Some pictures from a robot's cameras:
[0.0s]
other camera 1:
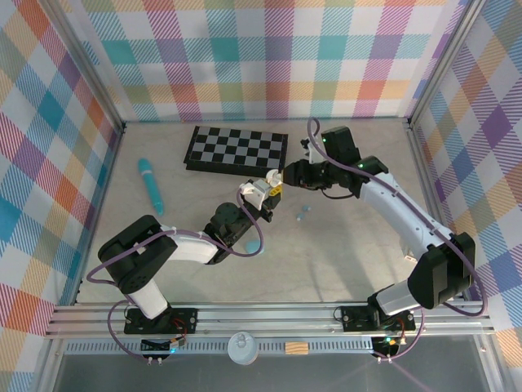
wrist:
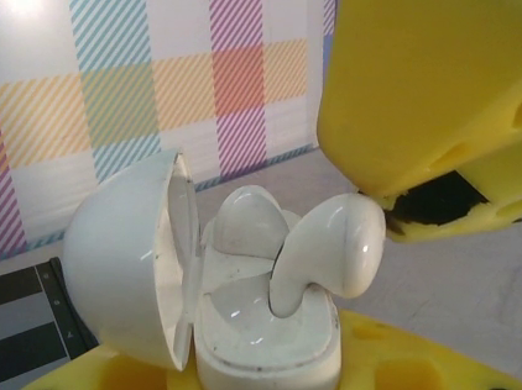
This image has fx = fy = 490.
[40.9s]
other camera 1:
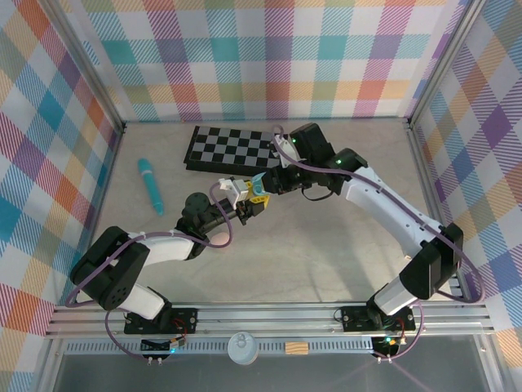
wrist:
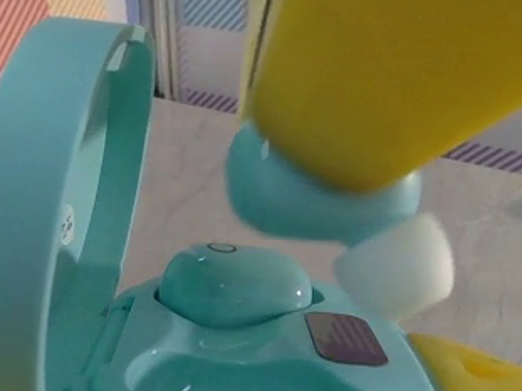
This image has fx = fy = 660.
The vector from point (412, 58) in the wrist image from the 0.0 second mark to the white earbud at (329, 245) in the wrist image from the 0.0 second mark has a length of 27 millimetres.
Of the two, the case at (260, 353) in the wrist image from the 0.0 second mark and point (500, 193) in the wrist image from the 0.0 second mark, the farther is point (500, 193) in the wrist image from the 0.0 second mark.
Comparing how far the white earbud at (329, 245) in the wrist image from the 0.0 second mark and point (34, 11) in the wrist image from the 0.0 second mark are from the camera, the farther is point (34, 11) in the wrist image from the 0.0 second mark.
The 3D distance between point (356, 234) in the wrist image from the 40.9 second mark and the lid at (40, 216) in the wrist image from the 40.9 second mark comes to 32 millimetres.
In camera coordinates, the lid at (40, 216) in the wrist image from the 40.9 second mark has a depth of 48 millimetres.
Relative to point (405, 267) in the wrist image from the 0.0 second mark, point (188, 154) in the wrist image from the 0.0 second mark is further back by 175 millimetres.
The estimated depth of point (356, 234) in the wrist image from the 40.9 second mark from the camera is 67 millimetres.
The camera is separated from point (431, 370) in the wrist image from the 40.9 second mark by 77 millimetres.
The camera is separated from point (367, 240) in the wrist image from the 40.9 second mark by 67 millimetres.
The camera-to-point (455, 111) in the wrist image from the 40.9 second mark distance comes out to 56 millimetres.
